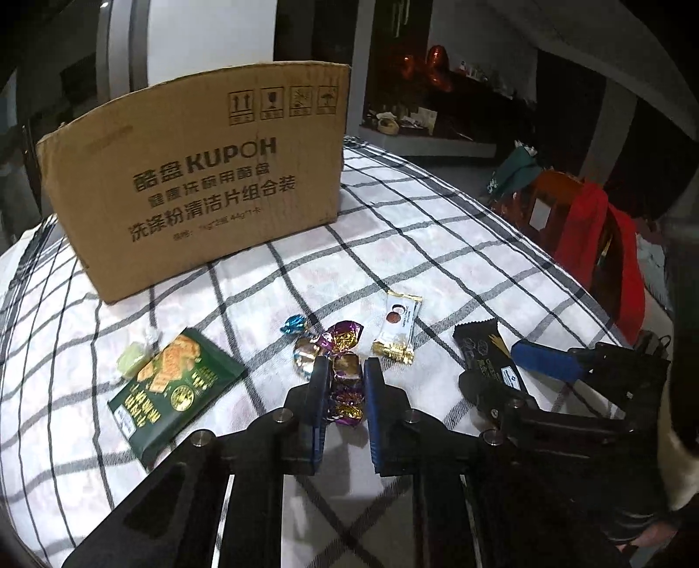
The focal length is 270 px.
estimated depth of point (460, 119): 2363 millimeters
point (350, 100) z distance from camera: 2156 millimeters
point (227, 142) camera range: 145 millimeters
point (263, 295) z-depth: 190 millimeters
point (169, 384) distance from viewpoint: 122 millimeters
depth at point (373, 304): 193 millimeters
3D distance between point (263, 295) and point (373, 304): 80 millimeters
